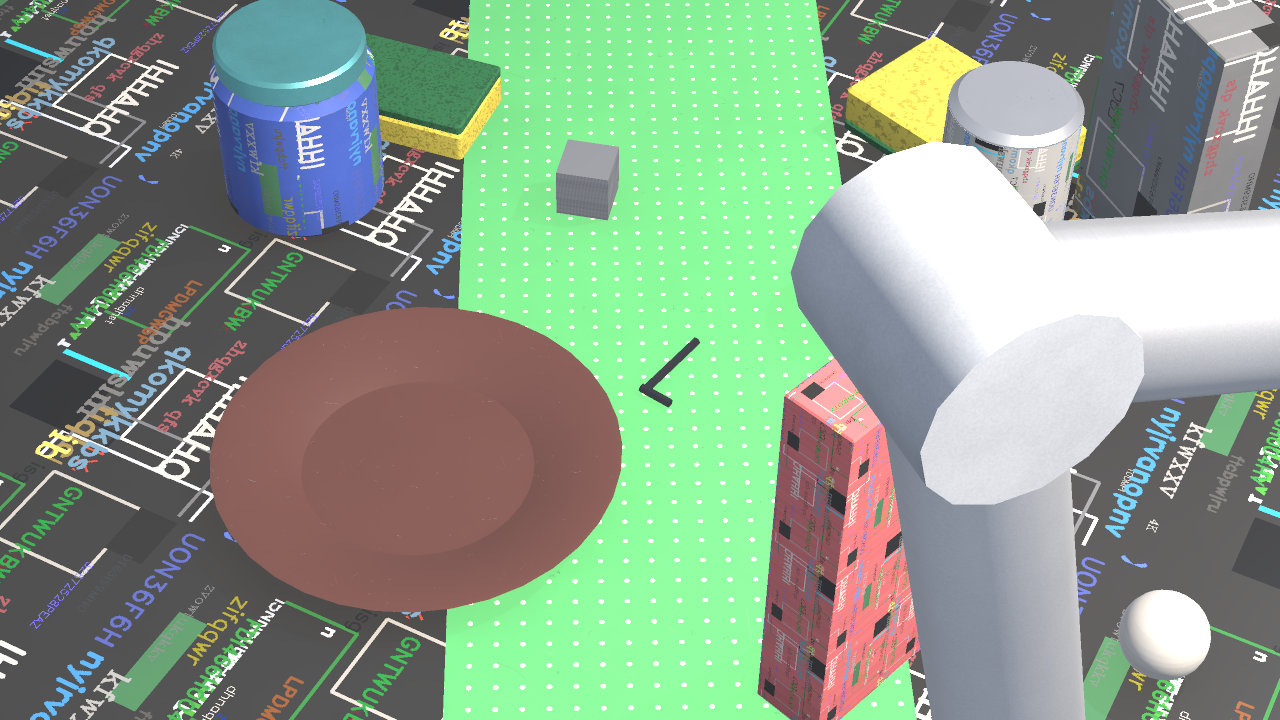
**Compare the depth of the ball located at (1164, 635) and the block located at (587, 179). Which is farther?**
the block

**From where this photo was taken, how far away is the sponge located at (432, 96)? Use cm.**
about 125.2 centimetres

**Does the spot at (370, 15) appear deeper in the image than the jar located at (297, 116)? (Y/N)**
Y

**Okay, the spot at (762, 518) versus the spot at (1247, 380): which one's closer to the camera?**
the spot at (1247, 380)

**Please estimate how far the sponge located at (432, 96) lies from the ball located at (1164, 635). Use cm.**
about 50.8 centimetres

**Of the spot at (960, 535) and the spot at (1150, 211), which has the smaller depth?**
the spot at (960, 535)

**Tell me the distance between the spot at (370, 15) and the spot at (1247, 380). Use cm.**
about 83.1 centimetres

